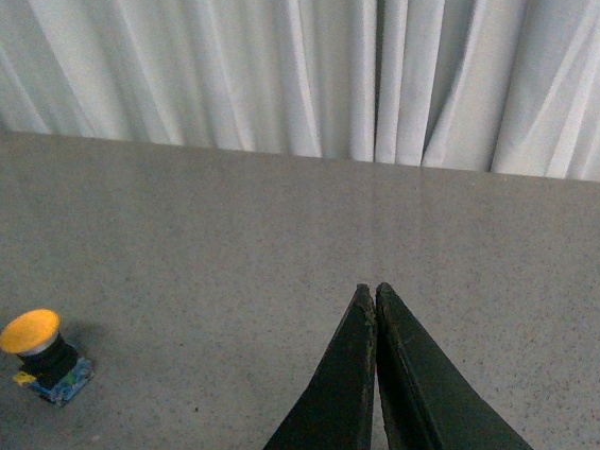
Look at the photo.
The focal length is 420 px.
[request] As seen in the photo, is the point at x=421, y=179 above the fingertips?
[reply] yes
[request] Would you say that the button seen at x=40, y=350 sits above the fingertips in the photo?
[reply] no
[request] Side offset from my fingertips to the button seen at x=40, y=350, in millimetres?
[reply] left 225mm
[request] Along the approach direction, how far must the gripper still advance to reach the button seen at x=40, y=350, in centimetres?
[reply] 13.2cm
